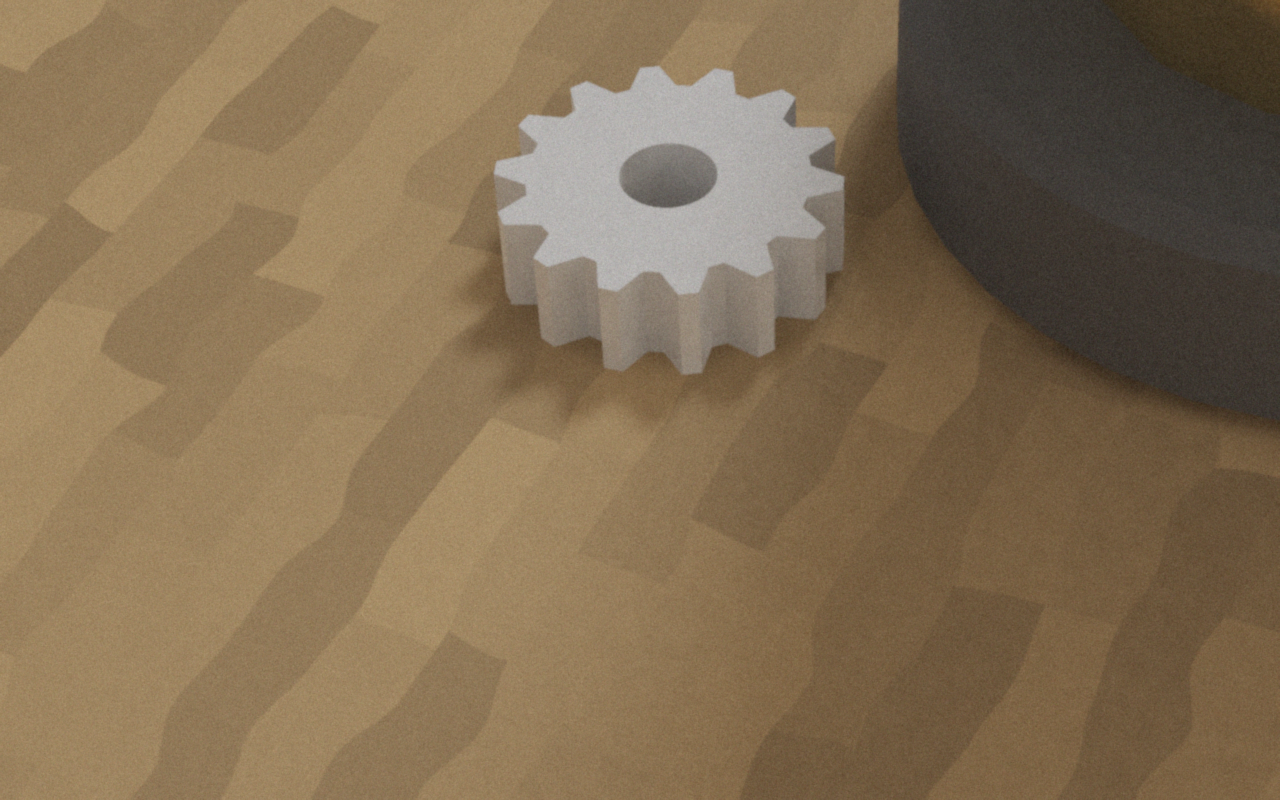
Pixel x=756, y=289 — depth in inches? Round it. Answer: 16 in
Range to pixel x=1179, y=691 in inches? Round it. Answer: 14 in
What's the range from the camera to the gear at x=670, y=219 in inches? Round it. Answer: 16 in
